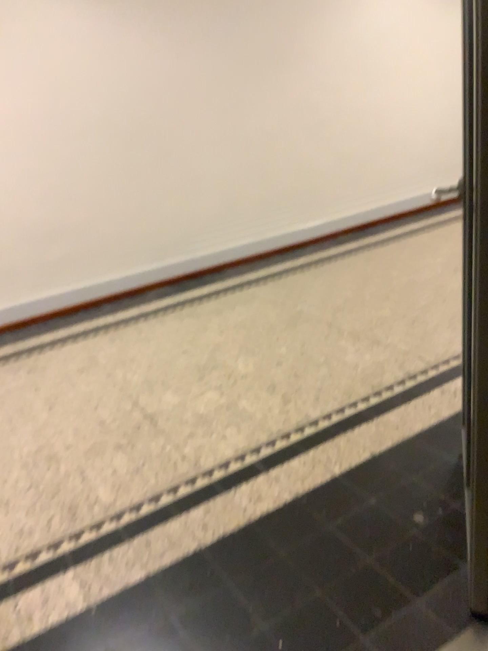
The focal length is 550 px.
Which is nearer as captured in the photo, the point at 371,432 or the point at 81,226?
the point at 371,432

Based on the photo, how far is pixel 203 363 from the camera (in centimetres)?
334

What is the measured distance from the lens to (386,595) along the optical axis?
5.22 feet

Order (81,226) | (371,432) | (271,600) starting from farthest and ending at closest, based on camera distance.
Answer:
(81,226) > (371,432) > (271,600)

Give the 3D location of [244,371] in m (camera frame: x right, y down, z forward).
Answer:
(0.01, 0.30, 3.16)

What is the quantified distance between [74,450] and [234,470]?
0.82 m

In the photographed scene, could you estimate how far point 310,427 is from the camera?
2594mm

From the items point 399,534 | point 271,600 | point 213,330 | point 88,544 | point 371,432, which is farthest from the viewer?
point 213,330

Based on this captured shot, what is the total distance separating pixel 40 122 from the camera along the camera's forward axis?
4.27m

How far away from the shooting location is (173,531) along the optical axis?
1.95m

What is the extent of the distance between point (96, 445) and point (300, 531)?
1.15 meters

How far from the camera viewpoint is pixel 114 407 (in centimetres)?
297

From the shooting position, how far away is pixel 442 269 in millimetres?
4293

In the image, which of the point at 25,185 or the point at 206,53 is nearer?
the point at 25,185

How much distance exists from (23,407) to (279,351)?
152 cm

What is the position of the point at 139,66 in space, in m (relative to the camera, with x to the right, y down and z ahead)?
(-0.86, -2.09, 4.56)

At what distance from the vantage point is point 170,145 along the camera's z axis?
16.0ft

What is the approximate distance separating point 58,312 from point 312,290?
7.03 feet

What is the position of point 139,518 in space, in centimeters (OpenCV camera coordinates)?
(-39, 76, 208)

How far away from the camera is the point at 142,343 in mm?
3859

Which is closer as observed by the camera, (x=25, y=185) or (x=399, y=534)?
(x=399, y=534)

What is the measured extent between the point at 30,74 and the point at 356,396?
3.44 metres

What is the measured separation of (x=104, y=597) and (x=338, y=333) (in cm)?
222
